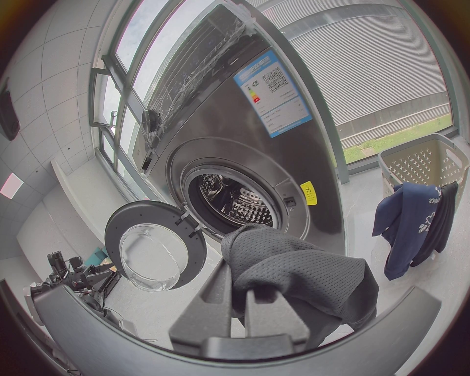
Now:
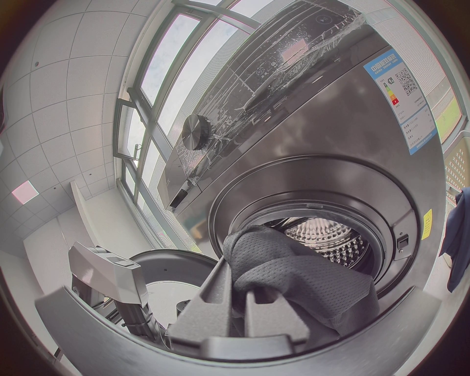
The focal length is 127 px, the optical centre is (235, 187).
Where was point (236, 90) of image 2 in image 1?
[166, 96]
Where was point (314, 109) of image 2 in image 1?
[204, 109]
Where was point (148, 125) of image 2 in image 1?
[123, 92]
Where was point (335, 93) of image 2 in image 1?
[215, 98]
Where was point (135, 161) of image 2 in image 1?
[112, 129]
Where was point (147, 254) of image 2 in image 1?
[127, 206]
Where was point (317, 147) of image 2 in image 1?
[209, 132]
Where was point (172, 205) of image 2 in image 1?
[143, 168]
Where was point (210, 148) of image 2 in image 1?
[158, 131]
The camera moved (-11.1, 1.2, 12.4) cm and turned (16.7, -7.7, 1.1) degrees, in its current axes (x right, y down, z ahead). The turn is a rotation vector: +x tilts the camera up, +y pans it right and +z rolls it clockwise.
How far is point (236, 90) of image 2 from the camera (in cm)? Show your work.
Same point in image 1: (166, 96)
Lens distortion: too large to triangulate
Depth: about 13.9 cm
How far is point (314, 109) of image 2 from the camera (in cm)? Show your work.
Same point in image 1: (204, 109)
Lens distortion: too large to triangulate
Depth: about 10.8 cm
